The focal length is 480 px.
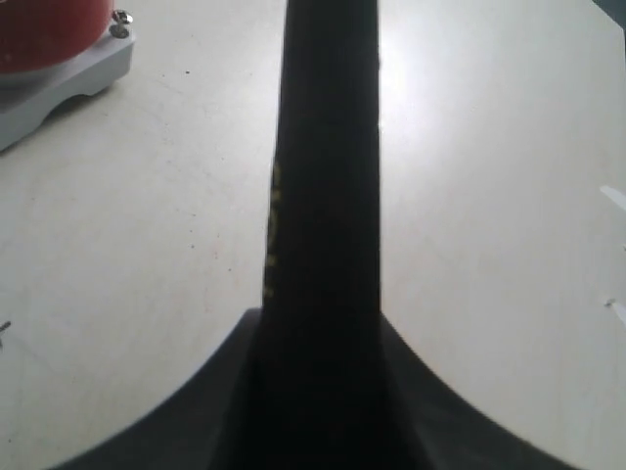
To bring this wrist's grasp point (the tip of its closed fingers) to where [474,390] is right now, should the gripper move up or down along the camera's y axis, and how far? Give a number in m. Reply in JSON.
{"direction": "down", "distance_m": 0.053}

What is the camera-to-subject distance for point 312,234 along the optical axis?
86mm

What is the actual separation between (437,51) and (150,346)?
0.30 m

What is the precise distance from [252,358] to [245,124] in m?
0.17

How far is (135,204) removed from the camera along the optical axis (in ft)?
0.64

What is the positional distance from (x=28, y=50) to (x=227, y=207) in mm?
94

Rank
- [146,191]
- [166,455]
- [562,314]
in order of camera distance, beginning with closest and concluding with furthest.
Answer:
[166,455] < [146,191] < [562,314]

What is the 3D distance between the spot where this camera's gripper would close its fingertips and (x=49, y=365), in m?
0.10

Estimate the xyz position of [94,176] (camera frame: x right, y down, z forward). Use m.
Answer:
(-0.087, -0.015, 0.194)

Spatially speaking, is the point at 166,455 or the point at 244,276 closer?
the point at 166,455

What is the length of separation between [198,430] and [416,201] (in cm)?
22.7

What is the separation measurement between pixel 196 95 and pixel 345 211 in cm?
17.3

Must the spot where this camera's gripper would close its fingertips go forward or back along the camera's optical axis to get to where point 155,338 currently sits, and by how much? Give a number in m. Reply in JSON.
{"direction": "forward", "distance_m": 0.055}

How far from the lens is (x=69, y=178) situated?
0.618 feet

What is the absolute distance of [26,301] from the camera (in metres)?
0.16

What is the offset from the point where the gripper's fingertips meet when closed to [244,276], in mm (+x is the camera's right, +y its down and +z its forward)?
(-30, -5, 83)

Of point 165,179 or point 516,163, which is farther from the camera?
point 516,163

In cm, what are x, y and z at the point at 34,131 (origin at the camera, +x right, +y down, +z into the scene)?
(-10.8, -3.2, 19.1)

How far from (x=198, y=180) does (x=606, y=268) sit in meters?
0.29

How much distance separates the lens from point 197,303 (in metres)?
0.19

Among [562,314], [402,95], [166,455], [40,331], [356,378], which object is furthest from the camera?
[402,95]

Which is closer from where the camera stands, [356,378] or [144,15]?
[356,378]

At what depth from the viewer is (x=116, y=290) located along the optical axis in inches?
6.96

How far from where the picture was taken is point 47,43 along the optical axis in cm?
15.9

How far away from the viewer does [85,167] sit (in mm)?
194

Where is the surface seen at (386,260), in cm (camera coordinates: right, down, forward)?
(3.9, 2.4, 24.5)

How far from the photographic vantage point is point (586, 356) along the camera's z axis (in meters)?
0.28
